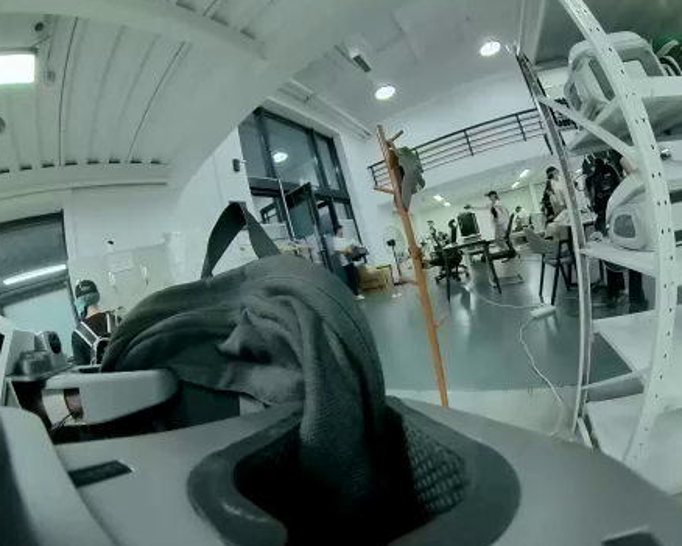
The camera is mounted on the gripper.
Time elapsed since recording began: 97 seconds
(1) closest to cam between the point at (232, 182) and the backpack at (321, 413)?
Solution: The backpack at (321, 413).
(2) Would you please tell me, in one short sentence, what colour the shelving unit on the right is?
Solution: The shelving unit is white.
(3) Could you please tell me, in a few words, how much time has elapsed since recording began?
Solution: 97 seconds
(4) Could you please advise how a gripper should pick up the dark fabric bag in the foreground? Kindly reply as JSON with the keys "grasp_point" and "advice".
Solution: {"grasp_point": "the strap loop on top", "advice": "Close firmly on the loop and lift slowly, as the soft fabric may sag or shift."}
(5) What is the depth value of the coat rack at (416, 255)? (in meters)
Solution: 0.91 m, roughly.
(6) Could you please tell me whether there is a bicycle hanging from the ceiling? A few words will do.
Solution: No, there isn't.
